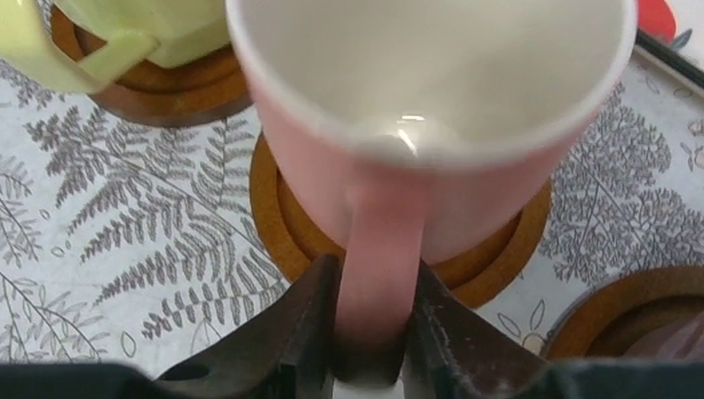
1. Report the point-to-point distance between the spot at x=257, y=174 and the spot at x=223, y=35. I need it in centimeters.
~5.5 cm
2. Report the point-to-point distance between the spot at x=549, y=107 and the spot at x=182, y=376. I need it in centimeters.
~10.0 cm
3. Report the point-to-point distance between the spot at x=617, y=28 and the spot at x=434, y=7. I need it in centimeters.
~5.8 cm
4. Can you tell how far the spot at x=617, y=28 is from the camera in centimeters?
~10.9 cm
5. Guess how far the spot at x=675, y=254 is from the lens. I need it in centimeters.
~20.6 cm
6. distance from camera to the spot at x=434, y=7 in centimeters?
~15.5 cm
